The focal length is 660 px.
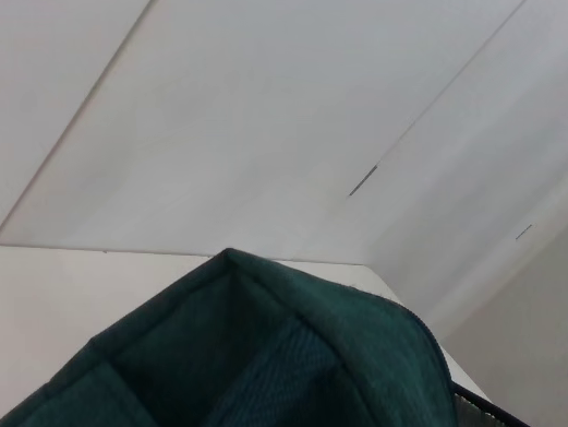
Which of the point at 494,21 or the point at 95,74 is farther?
the point at 494,21

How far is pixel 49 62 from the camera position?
0.36 m

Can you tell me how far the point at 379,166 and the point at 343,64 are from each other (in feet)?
0.66

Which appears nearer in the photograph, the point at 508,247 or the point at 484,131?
the point at 484,131

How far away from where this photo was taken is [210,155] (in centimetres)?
51.4

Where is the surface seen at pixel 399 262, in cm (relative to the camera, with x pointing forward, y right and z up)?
(101.3, 17.6, -7.5)

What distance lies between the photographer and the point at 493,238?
1.25m

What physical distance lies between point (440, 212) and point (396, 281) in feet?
0.58

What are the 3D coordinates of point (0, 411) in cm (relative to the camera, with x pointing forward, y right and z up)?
(34.6, -14.9, -10.4)

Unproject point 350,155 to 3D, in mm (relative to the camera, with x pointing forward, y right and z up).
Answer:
(653, 65, 57)

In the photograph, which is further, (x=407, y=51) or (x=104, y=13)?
(x=407, y=51)

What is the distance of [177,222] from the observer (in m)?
0.56

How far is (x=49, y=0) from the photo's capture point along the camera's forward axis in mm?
335

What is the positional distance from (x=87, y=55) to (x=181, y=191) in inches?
6.73

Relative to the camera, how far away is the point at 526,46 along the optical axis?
707 mm

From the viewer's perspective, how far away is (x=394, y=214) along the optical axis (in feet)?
2.78

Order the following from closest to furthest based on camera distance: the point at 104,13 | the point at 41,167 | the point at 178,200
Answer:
the point at 104,13 < the point at 41,167 < the point at 178,200

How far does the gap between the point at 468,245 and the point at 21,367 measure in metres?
0.93

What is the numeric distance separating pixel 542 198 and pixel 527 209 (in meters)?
0.04

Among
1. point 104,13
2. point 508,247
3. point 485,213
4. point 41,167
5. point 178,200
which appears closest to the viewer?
point 104,13

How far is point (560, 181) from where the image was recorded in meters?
1.24

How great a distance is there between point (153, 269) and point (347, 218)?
0.28 m

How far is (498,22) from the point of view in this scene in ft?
2.08
